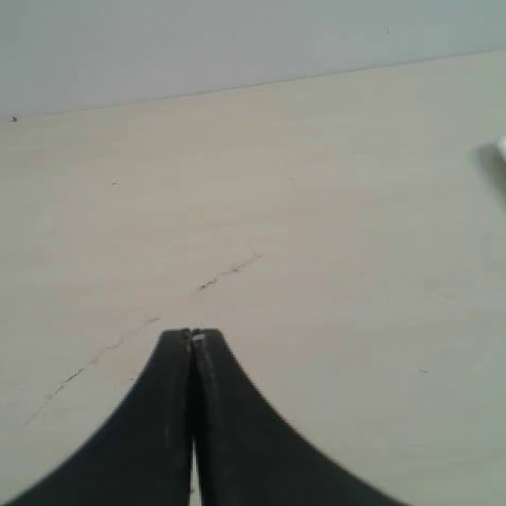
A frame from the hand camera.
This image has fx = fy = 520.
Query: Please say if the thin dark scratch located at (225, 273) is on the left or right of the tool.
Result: Right!
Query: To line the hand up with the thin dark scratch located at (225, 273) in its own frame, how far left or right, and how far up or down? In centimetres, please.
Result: The gripper should go 2.8 centimetres right and 9.5 centimetres down.
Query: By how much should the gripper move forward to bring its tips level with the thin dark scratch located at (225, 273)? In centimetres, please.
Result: Looks like 25.0 centimetres.
